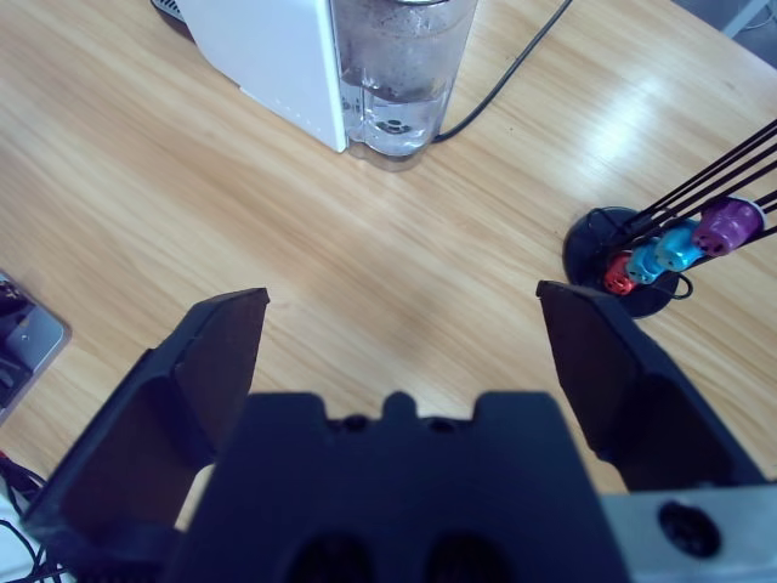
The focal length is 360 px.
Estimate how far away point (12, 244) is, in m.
0.315
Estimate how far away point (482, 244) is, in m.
0.343
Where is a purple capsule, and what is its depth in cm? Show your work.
Pixel: (732, 221)
Endpoints: (713, 205), (740, 245)
Size in pixels = sqrt((740 - 713)**2 + (245 - 205)**2) = 48 px
Actual size ~ 2.9 cm
Depth = focal length * actual size / size in pixels = 360 * 2.9 / 48 = 21.8 cm
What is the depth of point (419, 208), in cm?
34.7
